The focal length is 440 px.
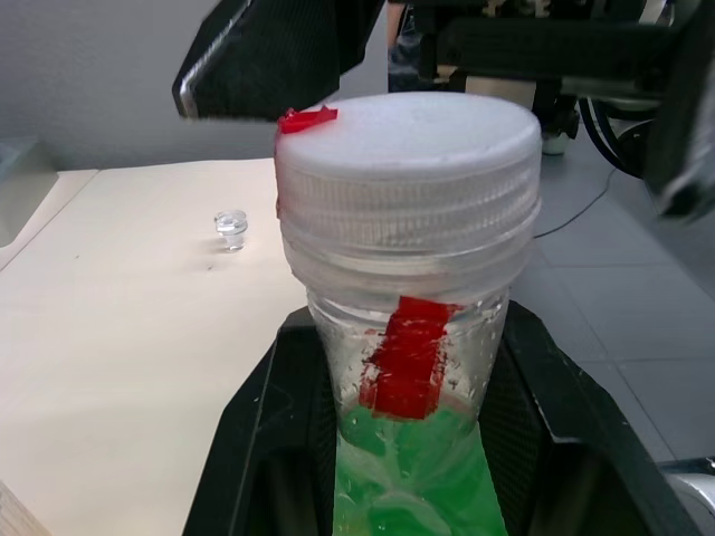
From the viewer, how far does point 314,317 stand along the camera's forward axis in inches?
2.68

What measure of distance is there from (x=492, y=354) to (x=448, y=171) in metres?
0.030

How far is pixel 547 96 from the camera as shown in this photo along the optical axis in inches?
3.87

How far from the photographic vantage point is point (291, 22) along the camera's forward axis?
7.4 centimetres

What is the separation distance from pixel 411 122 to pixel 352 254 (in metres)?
0.022

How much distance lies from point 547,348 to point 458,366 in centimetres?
1.5

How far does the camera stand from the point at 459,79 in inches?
4.32

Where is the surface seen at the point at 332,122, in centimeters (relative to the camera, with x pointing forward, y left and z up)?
(6.4, 0.3, 2.1)

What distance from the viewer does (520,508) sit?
0.206 ft

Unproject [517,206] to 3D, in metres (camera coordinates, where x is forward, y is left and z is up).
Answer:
(0.055, -0.020, 0.008)

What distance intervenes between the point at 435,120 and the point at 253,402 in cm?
4.7

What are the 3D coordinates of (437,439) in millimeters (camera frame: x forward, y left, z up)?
(70, -13, -27)

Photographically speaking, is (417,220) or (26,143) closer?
(417,220)

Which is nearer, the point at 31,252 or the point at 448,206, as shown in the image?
the point at 448,206

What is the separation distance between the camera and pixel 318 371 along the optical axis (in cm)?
6.5

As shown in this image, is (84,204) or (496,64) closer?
(496,64)

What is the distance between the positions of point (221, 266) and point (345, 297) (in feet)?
1.098

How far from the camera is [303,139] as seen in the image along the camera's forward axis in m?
0.059

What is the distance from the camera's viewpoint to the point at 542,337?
6.8 centimetres

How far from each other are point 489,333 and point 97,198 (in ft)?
1.788

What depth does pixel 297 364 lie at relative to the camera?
6.6cm

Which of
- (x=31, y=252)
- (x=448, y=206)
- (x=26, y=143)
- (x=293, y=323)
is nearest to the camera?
(x=448, y=206)

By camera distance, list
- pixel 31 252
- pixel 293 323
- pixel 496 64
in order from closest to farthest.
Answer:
pixel 293 323 → pixel 496 64 → pixel 31 252
